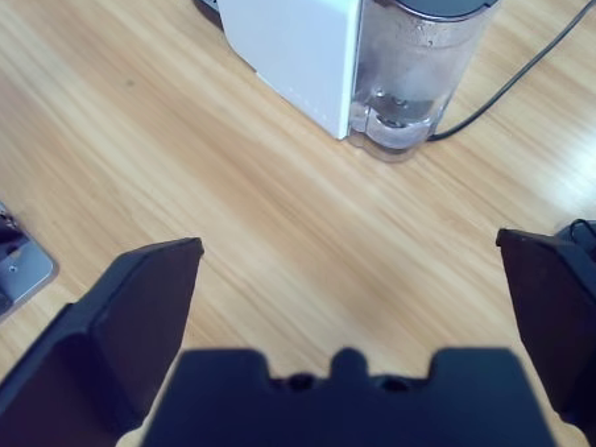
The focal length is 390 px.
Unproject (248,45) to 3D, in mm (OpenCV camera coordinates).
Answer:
(-49, -181, 429)

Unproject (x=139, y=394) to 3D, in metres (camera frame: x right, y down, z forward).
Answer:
(-0.034, 0.037, 0.088)

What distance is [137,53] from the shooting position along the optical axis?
1.550ft

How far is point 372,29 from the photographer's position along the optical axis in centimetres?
28.5

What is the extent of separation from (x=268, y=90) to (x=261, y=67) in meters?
0.023

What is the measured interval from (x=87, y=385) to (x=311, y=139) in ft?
1.190

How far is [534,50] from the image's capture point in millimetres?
460

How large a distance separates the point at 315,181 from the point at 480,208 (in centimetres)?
16.8

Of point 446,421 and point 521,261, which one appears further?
point 521,261

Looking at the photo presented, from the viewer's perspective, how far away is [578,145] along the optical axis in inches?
15.82

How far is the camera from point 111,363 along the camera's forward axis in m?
0.079

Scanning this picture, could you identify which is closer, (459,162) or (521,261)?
(521,261)

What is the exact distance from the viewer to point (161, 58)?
0.468m

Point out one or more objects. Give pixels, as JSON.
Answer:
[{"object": "black cord", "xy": [546, 50]}]

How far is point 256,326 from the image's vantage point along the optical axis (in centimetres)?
33.8

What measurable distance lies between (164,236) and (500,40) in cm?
44.5

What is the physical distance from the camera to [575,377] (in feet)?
0.233

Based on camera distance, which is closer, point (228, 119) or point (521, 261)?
point (521, 261)
